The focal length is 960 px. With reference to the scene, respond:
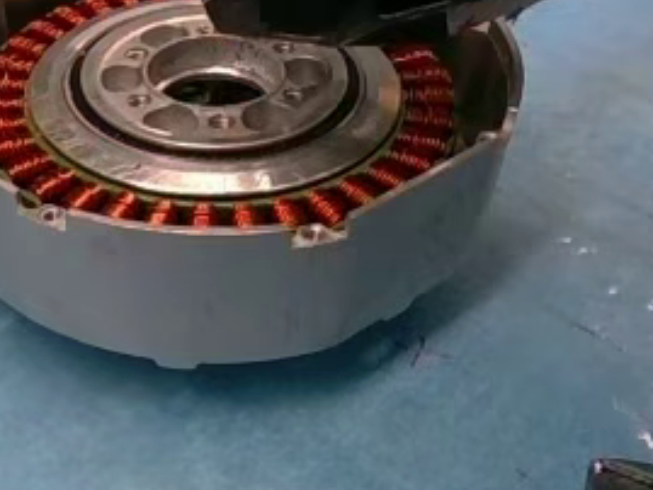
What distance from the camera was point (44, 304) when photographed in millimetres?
128

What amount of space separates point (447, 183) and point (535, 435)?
39mm

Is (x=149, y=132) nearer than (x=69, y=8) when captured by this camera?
Yes

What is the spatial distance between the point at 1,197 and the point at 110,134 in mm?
25

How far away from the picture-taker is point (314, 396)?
0.451 ft

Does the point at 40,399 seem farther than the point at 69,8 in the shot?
No

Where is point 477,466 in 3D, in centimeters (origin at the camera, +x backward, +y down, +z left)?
(-13.3, 3.1, -2.1)

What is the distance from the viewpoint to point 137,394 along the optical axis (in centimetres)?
13.4

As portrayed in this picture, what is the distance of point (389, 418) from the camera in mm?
137

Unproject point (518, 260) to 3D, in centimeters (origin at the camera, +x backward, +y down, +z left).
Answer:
(-16.6, 0.3, -3.1)

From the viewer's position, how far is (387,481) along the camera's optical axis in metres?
0.13

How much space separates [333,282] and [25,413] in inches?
1.83

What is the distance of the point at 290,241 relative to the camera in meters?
0.12

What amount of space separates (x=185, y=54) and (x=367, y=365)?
59 mm

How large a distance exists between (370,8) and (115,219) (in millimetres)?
43

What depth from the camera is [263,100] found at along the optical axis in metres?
0.15

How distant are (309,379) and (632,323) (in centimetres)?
5.5

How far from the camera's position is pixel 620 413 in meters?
0.14

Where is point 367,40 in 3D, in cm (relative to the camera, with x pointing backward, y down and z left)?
(-13.8, -2.8, -0.5)

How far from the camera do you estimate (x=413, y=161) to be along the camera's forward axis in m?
0.15
